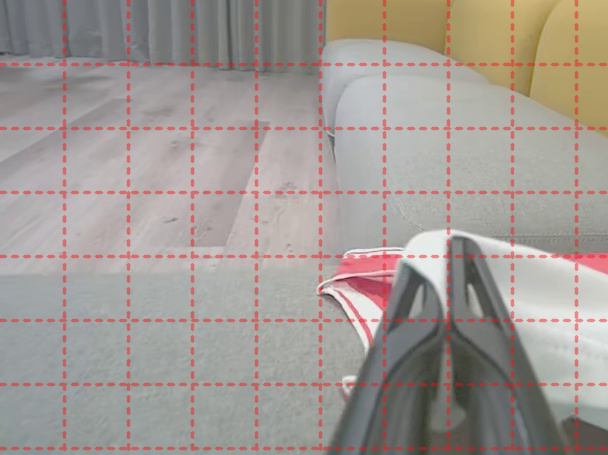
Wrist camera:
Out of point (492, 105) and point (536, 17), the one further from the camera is point (536, 17).
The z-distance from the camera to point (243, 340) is 32.9 centimetres.
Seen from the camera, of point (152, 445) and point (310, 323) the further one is point (310, 323).
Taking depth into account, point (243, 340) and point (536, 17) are 156.1 centimetres apart.
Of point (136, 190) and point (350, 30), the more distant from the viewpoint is point (350, 30).
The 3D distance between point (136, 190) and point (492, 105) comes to 100.8 centimetres.
